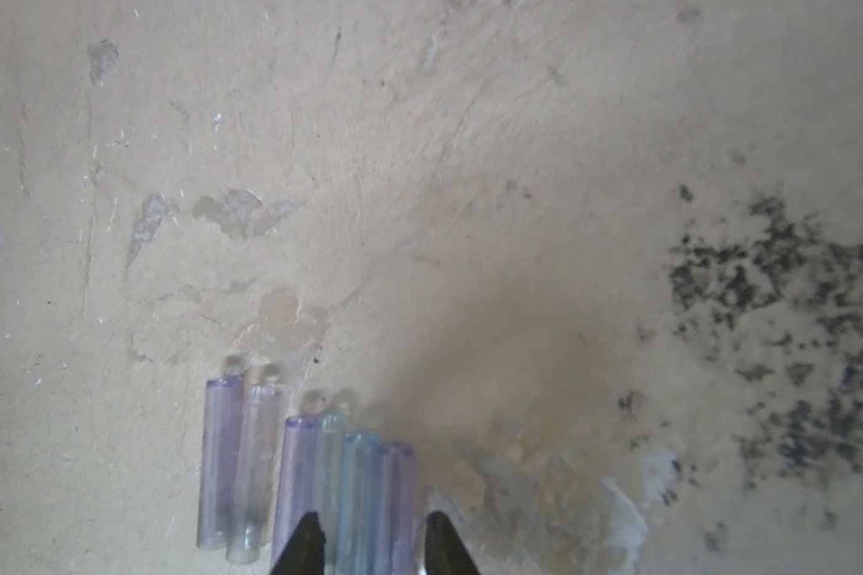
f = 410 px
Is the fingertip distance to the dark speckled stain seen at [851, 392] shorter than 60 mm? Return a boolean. False
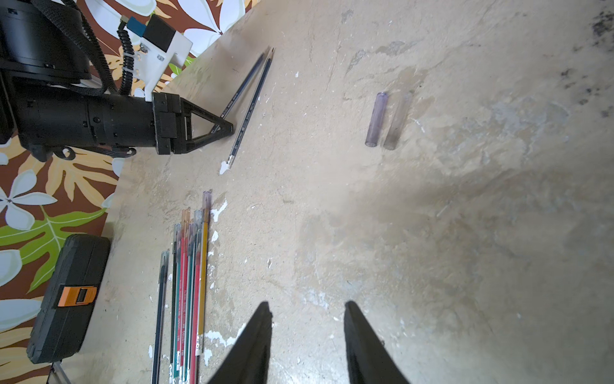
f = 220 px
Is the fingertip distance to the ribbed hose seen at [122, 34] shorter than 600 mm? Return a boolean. True
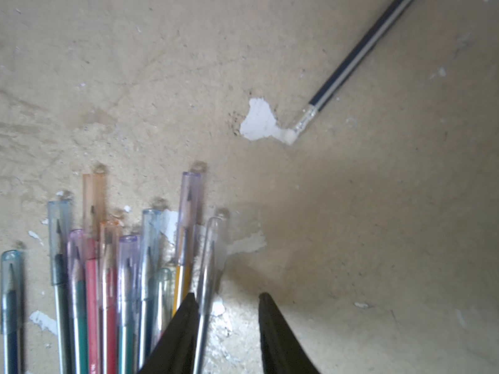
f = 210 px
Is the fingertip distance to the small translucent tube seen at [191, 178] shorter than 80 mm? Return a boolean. True
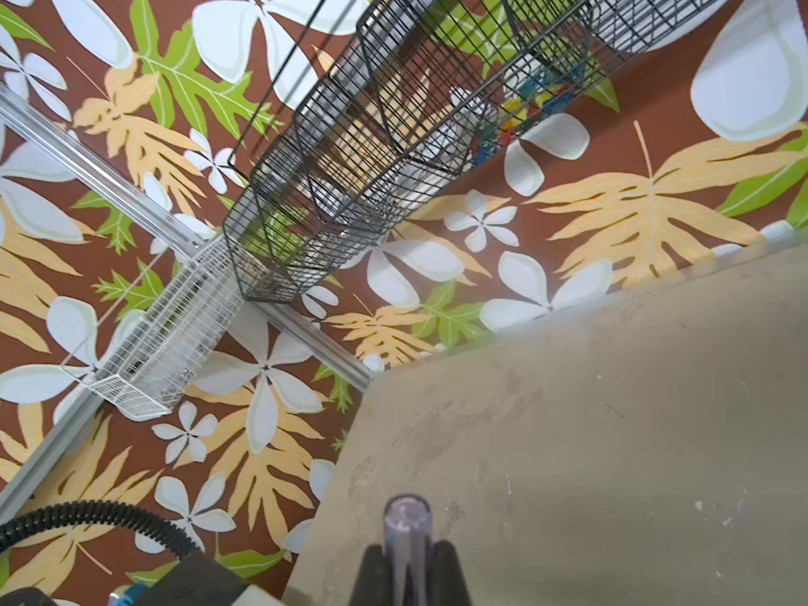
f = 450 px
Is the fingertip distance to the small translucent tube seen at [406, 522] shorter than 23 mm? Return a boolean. True
